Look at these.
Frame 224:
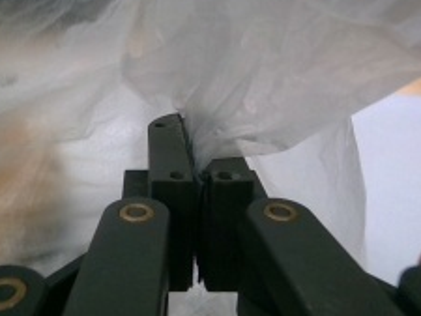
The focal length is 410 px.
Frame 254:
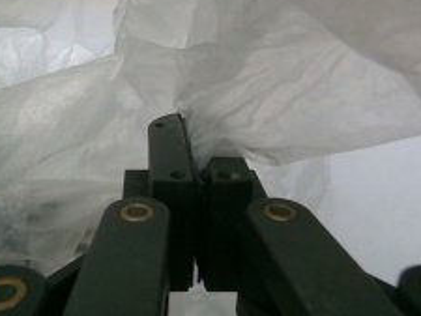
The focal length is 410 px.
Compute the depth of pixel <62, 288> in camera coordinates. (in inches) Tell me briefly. The camera is 2.5 inches from pixel <62, 288>.
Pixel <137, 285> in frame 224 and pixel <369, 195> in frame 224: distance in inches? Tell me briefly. 9.3 inches or so.
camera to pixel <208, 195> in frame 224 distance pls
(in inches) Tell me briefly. About 3.3 inches.
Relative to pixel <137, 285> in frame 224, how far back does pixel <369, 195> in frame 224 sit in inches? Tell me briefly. Around 8.3 inches deeper.
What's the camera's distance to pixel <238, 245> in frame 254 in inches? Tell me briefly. 3.3 inches from the camera.
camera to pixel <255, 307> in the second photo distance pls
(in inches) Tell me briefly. It's 3.0 inches away.
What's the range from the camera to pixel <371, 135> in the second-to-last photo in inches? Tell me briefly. 12.1 inches, roughly.
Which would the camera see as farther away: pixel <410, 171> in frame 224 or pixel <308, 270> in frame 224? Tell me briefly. I think pixel <410, 171> in frame 224.
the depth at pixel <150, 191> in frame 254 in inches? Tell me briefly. It's 3.2 inches away.
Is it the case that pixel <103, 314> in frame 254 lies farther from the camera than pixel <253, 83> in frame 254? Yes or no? No.
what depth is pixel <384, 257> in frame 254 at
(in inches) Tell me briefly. Approximately 6.8 inches.
